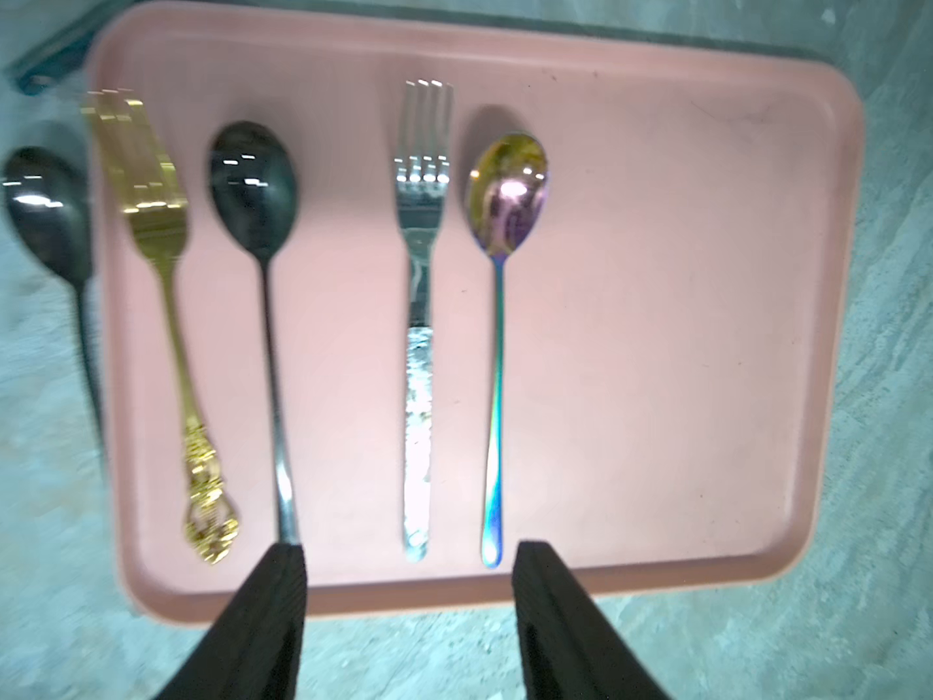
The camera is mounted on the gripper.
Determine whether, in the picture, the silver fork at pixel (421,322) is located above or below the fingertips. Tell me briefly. In the picture, the silver fork at pixel (421,322) is above the fingertips.
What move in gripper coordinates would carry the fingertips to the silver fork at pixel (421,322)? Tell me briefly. Move 0.6 centimeters right, 2.0 centimeters down and 13.9 centimeters forward.
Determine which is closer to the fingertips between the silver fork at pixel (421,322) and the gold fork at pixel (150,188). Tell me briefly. Pretty sure it's the silver fork.
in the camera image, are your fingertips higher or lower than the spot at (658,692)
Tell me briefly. In the camera image, the fingertips appear higher than the spot at (658,692).
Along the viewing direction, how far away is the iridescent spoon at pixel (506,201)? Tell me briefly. Roughly 21.4 centimeters from the viewpoint.
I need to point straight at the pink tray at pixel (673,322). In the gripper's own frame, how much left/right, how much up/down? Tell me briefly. Go 14.9 centimeters right and 3.0 centimeters down.
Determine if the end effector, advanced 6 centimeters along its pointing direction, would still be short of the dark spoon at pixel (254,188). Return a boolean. true
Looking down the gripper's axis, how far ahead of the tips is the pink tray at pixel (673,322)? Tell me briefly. 15.6 centimeters along the approach axis.
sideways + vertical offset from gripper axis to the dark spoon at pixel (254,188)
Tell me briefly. You'd go 7.0 centimeters left and 4.5 centimeters up.
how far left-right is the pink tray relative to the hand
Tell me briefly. Something like 14.9 centimeters right.
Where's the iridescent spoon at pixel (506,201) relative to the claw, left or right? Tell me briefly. Right.
